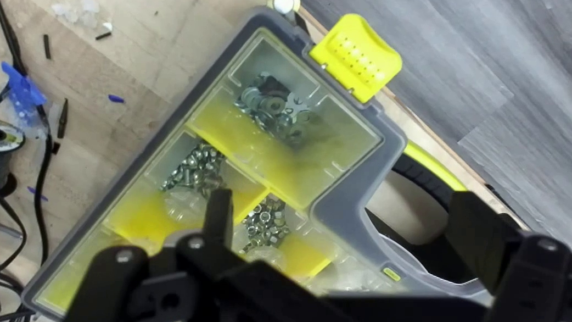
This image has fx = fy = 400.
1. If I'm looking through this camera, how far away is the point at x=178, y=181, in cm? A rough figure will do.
~29 centimeters
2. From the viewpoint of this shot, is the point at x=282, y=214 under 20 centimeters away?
no
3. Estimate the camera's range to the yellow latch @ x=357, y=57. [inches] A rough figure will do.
~10 inches
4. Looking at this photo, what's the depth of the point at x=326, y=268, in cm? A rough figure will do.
~33 centimeters
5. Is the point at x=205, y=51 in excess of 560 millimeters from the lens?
no
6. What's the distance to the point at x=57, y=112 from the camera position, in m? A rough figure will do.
~0.36 meters
